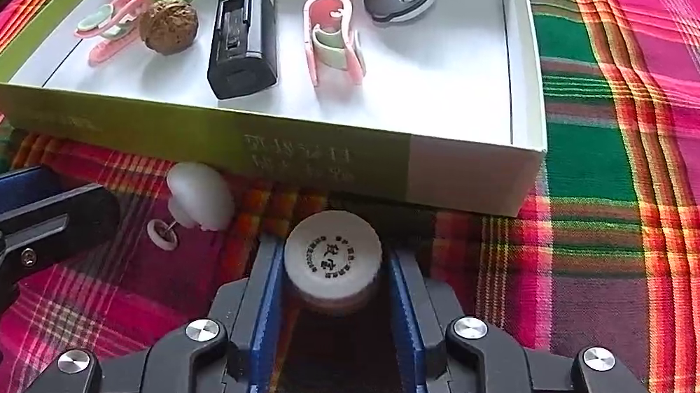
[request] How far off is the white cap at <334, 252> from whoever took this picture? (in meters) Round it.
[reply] approximately 0.11 m
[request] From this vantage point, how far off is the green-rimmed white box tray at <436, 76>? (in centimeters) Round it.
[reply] approximately 18 cm
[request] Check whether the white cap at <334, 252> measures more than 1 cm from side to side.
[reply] yes
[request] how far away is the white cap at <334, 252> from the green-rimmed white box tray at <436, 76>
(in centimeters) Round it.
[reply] approximately 10 cm
